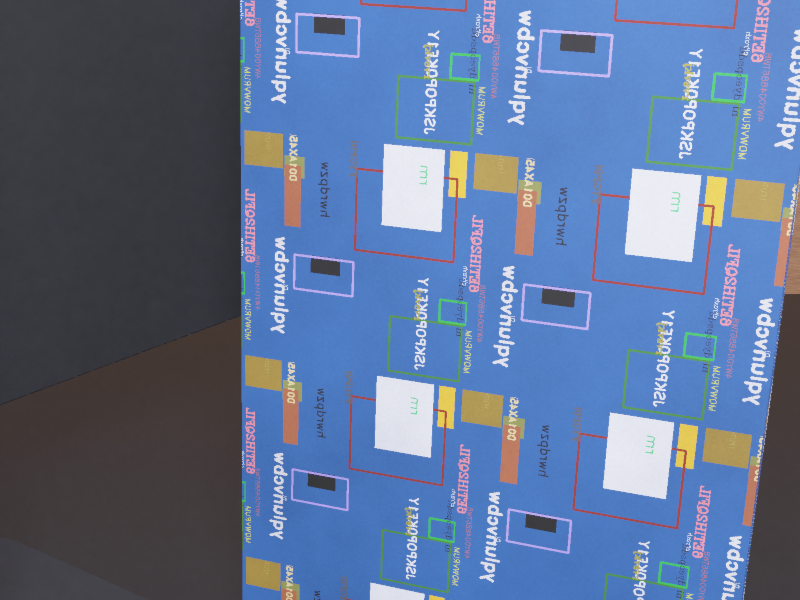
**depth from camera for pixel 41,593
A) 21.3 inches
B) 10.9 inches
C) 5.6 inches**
A

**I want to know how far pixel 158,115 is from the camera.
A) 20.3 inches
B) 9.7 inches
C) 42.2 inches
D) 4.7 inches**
A

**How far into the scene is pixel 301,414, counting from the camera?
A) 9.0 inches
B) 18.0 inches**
B

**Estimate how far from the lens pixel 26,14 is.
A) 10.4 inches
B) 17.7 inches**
B

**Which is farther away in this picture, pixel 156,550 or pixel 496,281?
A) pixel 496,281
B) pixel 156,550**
B

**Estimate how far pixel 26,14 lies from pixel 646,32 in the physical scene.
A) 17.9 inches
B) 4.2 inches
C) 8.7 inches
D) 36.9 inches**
C

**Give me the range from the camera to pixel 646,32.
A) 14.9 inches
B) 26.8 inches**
A

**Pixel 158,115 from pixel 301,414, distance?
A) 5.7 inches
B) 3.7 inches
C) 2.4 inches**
A

